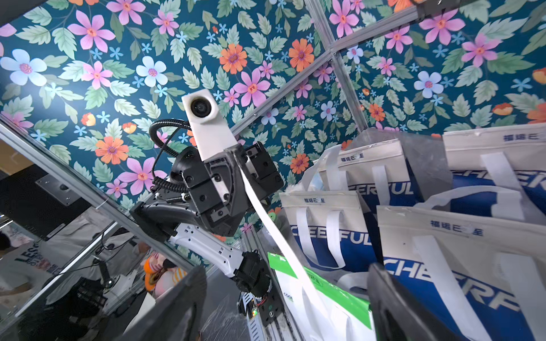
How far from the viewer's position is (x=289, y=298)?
35.5cm

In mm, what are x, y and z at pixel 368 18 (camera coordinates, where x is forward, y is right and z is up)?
(609, 275, 440)

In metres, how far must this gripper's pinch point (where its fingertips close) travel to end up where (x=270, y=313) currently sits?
0.566

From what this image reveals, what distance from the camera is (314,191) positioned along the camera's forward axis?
15.75 inches

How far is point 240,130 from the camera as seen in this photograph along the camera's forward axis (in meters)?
0.752

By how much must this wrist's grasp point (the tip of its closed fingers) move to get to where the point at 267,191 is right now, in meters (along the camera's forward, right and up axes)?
(0.137, -0.018, 0.021)

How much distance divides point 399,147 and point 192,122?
36.7cm

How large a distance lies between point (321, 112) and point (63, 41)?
34.32 inches

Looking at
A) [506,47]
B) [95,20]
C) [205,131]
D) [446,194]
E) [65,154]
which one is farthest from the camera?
[65,154]

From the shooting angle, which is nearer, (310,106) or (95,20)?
(95,20)

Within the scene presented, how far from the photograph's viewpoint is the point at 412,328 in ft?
0.210

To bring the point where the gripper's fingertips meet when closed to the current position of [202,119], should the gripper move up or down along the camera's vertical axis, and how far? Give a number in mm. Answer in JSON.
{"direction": "up", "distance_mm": 100}

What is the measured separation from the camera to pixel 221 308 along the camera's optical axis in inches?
26.25

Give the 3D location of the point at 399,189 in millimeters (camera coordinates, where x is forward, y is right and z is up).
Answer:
(403, 248, -45)

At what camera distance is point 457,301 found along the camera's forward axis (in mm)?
236

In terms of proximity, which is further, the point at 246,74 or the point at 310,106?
the point at 310,106

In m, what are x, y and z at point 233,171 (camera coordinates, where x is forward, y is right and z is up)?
(0.181, -0.046, -0.004)

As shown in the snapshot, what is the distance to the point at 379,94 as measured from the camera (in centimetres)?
79.1

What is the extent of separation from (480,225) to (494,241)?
0.81 inches

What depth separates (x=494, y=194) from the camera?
0.288 meters

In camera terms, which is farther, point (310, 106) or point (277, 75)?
point (310, 106)

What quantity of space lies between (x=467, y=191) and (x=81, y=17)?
0.981 m

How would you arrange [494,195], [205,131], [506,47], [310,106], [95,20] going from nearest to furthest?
1. [205,131]
2. [494,195]
3. [506,47]
4. [95,20]
5. [310,106]

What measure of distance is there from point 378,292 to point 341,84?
36.15 inches

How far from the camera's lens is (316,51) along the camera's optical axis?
31.49 inches

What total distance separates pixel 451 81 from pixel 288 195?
0.570 metres

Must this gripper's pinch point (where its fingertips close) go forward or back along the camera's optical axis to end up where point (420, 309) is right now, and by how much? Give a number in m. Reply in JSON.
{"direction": "back", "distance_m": 0.030}
